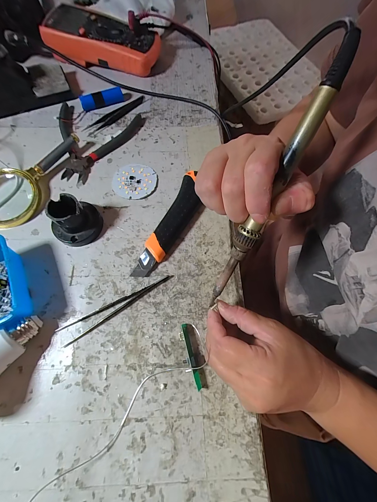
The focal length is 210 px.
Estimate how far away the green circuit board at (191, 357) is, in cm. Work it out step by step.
Edges: (186, 323), (200, 390)
True span across the view ≈ 6.8 cm
Apparent span = √((200 - 186)² + (390 - 323)²) = 68 px
Distance = focal length × true span / apparent span = 210 × 6.8 / 68 = 21.0 cm
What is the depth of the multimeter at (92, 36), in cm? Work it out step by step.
Edges: (41, 23), (156, 61)
True span across the view ≈ 20.8 cm
Apparent span = √((156 - 41)² + (61 - 23)²) = 121 px
Distance = focal length × true span / apparent span = 210 × 20.8 / 121 = 36.1 cm
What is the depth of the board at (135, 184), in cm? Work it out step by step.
Edges: (111, 182), (157, 182)
True span across the view ≈ 6.4 cm
Apparent span = 157 - 111 = 46 px
Distance = focal length × true span / apparent span = 210 × 6.4 / 46 = 29.2 cm
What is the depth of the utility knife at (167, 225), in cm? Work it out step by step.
Edges: (196, 171), (135, 277)
True span across the view ≈ 15.3 cm
Apparent span = √((196 - 135)² + (277 - 171)²) = 122 px
Distance = focal length × true span / apparent span = 210 × 15.3 / 122 = 26.3 cm
